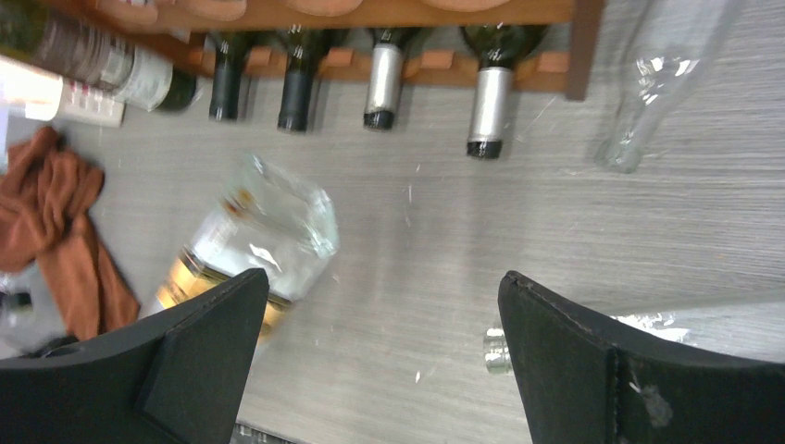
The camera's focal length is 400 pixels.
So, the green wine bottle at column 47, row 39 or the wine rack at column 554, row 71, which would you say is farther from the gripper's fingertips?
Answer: The green wine bottle.
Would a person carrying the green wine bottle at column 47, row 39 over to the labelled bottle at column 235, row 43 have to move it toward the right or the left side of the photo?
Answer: Right.
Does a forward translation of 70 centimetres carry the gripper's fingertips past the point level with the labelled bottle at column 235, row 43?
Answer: Yes.
